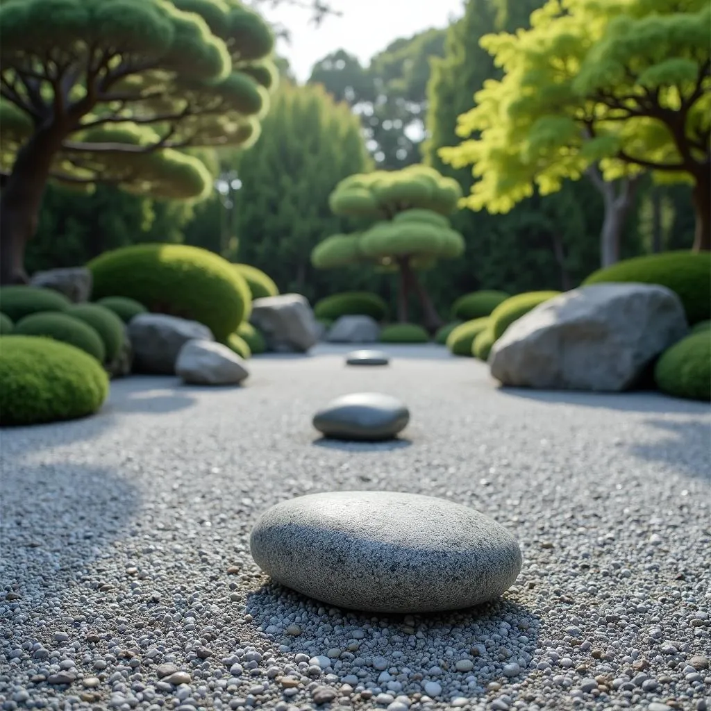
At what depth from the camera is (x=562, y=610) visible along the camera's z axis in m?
2.02

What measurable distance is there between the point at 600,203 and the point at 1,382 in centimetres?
1751

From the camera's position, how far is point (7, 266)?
29.5 ft

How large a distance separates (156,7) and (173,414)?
4.77 meters

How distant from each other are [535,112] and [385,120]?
2110 centimetres

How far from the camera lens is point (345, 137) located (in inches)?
888

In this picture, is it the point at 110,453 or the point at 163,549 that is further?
the point at 110,453

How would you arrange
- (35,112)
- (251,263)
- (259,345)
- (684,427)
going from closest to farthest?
(684,427) → (35,112) → (259,345) → (251,263)

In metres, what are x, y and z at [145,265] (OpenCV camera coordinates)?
(-3.08, -1.32, 9.72)

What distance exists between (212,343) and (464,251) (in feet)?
46.3

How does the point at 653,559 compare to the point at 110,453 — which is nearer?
the point at 653,559

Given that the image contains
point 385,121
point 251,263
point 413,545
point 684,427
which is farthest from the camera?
point 385,121

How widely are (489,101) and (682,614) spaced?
10.1 metres

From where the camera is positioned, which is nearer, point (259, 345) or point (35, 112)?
point (35, 112)

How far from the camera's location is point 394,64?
104 feet

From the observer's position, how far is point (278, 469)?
12.1 ft

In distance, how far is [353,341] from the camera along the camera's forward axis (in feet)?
56.7

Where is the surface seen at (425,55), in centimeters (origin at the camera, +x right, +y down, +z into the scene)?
(316, -1356, 3003)

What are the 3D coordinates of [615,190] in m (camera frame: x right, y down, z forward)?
(6.86, -4.35, 17.52)

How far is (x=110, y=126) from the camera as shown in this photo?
1119cm

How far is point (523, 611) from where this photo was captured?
6.64ft

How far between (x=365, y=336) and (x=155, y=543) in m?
15.0

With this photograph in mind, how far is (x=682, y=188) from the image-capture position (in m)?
19.8
